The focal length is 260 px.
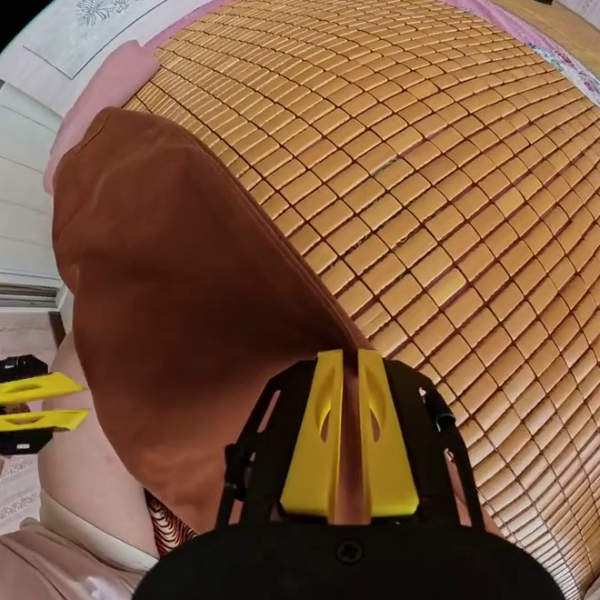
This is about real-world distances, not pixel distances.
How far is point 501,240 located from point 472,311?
0.228 feet

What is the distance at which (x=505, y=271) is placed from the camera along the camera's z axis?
166 millimetres

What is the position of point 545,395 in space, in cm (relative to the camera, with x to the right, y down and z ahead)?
(20.9, 7.3, 14.0)

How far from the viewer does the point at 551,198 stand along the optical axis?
16.0cm

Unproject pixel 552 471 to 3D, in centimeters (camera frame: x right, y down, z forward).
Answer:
(23.5, 15.3, 12.3)

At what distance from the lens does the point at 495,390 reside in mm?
155

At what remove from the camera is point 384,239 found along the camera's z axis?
192 mm

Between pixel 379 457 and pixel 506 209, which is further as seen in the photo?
pixel 506 209

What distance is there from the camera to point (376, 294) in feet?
0.615

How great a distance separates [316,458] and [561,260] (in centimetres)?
25.9

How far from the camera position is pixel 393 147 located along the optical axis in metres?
0.201

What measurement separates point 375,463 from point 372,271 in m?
0.152

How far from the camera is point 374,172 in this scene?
0.202 metres

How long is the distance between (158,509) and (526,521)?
0.475m

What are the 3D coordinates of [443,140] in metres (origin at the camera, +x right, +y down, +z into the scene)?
(0.120, -0.155, 0.192)

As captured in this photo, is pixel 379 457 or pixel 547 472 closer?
pixel 379 457

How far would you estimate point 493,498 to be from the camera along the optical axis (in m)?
0.137

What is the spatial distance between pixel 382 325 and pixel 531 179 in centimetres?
20.8

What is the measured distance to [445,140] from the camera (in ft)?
0.629

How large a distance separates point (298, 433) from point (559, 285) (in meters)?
0.247
